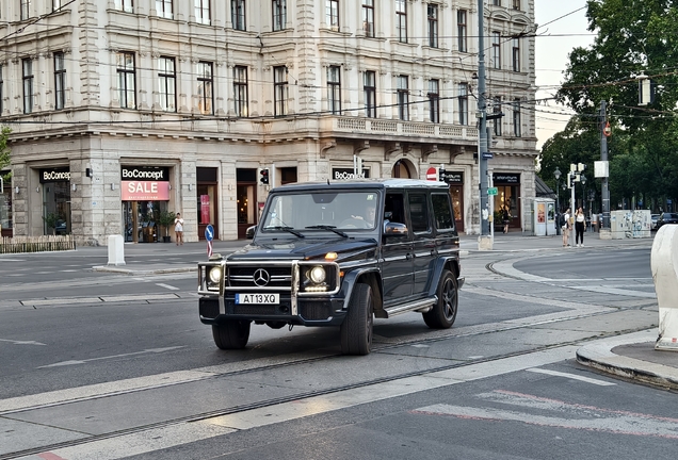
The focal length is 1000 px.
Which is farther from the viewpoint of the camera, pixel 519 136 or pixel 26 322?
pixel 519 136

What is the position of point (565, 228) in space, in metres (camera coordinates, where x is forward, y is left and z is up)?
(43.28, -9.84, 0.07)

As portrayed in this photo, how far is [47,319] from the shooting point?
15773 mm

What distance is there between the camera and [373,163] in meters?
54.8

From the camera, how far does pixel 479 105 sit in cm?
4044

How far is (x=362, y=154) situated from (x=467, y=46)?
12612 millimetres

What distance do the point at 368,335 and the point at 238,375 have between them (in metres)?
1.72

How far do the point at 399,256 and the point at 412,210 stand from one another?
0.97 meters

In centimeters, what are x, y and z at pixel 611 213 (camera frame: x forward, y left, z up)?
(5409, -1478, 90)

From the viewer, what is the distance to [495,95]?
63.6 meters

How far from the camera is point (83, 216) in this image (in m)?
45.8

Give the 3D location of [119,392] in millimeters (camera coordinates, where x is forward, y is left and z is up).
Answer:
(9211, 2024, -1502)

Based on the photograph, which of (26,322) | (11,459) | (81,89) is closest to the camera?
(11,459)

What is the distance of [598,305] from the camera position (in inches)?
681

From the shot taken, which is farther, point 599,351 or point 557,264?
point 557,264

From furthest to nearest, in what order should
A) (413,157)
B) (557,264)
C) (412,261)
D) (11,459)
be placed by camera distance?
1. (413,157)
2. (557,264)
3. (412,261)
4. (11,459)

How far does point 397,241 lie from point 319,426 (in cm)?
492

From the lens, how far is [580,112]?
218 ft

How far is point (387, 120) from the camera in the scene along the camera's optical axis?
54.5m

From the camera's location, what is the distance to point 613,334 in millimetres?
12930

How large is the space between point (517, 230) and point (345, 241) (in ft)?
186

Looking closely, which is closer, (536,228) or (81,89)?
(81,89)

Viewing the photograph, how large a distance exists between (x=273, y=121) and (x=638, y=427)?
46171 millimetres
